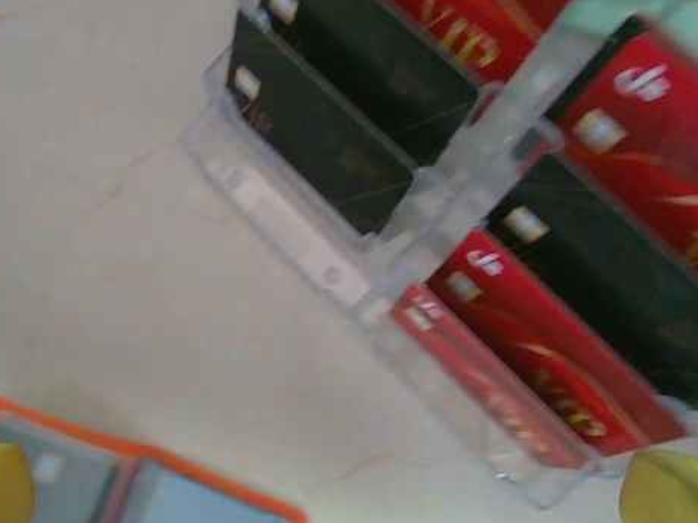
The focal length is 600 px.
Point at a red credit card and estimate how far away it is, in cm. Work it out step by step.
Pixel: (421, 316)
Edges: (402, 295), (575, 468)
Span in pixels = sqrt((575 - 402)**2 + (468 - 295)**2) = 245 px
Physical span ~ 8.5 cm
Distance from the camera = focal length * physical span / span in pixels = 600 * 8.5 / 245 = 20.8 cm
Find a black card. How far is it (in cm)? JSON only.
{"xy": [616, 275], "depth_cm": 16.9}
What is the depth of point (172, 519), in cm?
24.4
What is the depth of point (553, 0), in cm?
15.6
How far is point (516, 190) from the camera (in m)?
0.178
